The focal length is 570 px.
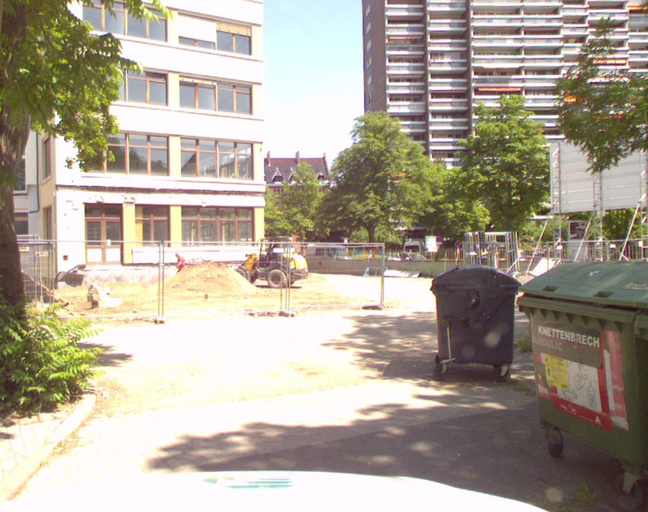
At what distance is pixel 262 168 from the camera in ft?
122

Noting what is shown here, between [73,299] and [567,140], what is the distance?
55.5 ft

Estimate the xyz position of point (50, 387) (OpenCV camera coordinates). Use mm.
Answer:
(-2778, 1315, 5416)

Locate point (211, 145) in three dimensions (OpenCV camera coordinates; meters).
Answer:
(-7.54, -7.09, 36.43)

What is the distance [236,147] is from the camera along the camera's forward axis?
120 feet

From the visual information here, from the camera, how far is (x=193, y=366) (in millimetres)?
8043

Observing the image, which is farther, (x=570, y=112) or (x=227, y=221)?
(x=227, y=221)

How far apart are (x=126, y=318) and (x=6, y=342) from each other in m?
9.13

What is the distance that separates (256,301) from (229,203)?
55.6 ft

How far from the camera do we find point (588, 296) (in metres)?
3.95

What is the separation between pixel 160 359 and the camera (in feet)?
28.2

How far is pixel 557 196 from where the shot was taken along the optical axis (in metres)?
30.7

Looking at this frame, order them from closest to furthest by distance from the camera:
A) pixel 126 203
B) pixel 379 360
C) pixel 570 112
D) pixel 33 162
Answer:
pixel 379 360 → pixel 570 112 → pixel 126 203 → pixel 33 162

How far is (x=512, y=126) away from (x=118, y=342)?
32.2m

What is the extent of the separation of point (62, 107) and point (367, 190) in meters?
42.1

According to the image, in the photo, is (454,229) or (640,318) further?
(454,229)

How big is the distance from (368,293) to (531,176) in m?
17.5

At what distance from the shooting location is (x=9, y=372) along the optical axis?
17.2 feet

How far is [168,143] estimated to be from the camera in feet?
110

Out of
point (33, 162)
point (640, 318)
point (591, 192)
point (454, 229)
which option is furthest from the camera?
point (454, 229)

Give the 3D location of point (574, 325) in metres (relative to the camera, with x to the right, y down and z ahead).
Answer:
(1.62, 0.46, 4.10)

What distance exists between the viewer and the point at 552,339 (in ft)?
14.2

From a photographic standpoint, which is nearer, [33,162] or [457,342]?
[457,342]
